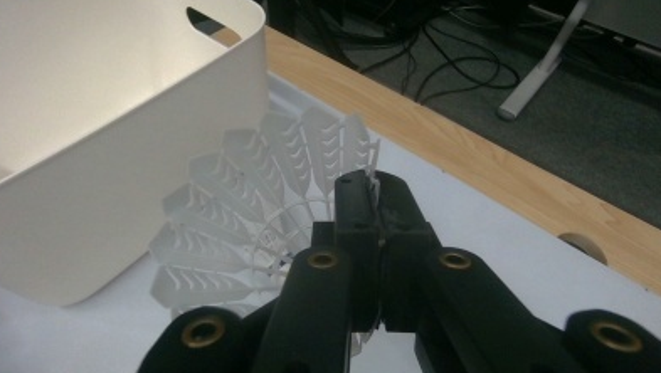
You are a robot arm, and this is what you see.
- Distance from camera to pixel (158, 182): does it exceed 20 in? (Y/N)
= N
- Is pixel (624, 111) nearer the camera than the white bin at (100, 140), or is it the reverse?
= white bin at (100, 140)
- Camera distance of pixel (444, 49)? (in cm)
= 160.4
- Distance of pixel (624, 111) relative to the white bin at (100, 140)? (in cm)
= 178.3
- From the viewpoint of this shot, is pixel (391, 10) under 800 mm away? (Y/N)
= N
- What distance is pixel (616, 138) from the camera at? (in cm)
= 132.8
